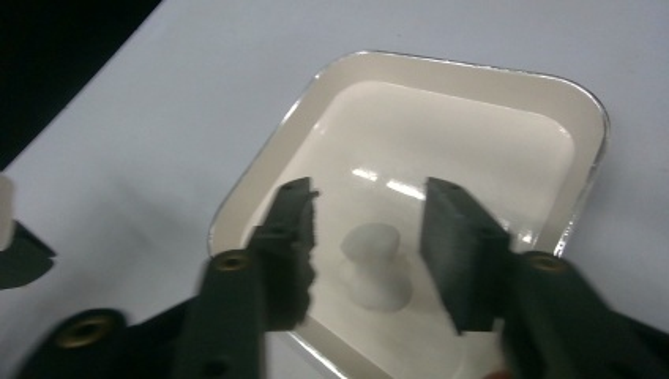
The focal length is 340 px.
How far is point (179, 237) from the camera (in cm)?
21.8
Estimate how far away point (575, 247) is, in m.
0.131
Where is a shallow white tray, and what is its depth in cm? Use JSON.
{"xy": [399, 119], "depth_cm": 19.1}
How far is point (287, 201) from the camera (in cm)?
9.4
